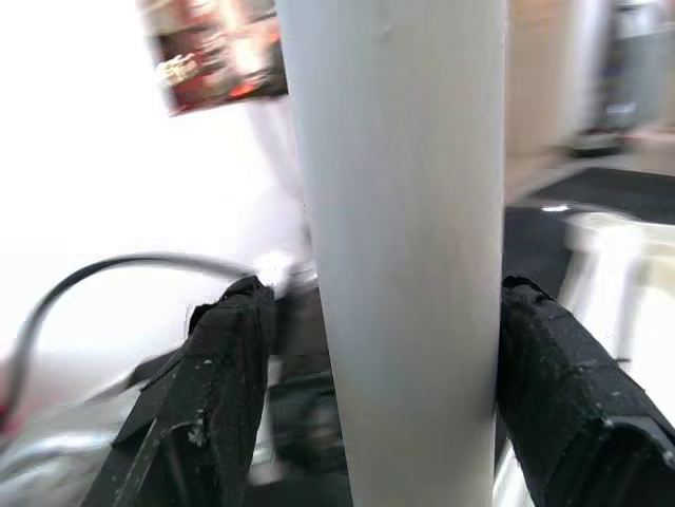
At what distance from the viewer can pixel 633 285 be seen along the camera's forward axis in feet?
1.31

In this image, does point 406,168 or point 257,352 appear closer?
point 406,168

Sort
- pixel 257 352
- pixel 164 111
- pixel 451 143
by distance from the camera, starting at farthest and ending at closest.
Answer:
pixel 164 111
pixel 257 352
pixel 451 143

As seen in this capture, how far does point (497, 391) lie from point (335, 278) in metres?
0.04

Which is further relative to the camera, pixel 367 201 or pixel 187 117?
pixel 187 117

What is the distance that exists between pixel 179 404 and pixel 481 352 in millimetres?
50

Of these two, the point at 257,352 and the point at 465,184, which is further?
the point at 257,352

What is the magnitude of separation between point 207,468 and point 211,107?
85.8cm

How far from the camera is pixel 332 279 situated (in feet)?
0.24

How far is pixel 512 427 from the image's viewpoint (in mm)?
81

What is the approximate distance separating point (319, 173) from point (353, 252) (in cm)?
1.3

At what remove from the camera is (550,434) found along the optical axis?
0.220 feet

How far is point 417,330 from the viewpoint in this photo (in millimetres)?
70

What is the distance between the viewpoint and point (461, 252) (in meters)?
0.07

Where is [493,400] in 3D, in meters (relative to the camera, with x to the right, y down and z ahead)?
(0.030, 0.029, 0.083)

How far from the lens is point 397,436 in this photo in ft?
0.26

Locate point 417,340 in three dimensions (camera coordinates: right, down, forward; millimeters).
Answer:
(13, 15, 71)

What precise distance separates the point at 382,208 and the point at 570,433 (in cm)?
4.2

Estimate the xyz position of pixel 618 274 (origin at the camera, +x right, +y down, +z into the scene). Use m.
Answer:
(0.269, 0.025, 0.411)

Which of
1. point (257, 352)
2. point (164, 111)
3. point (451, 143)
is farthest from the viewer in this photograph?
point (164, 111)

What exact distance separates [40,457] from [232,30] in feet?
2.71

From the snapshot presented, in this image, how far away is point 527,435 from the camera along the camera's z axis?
0.07m

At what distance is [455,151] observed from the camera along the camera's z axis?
61mm
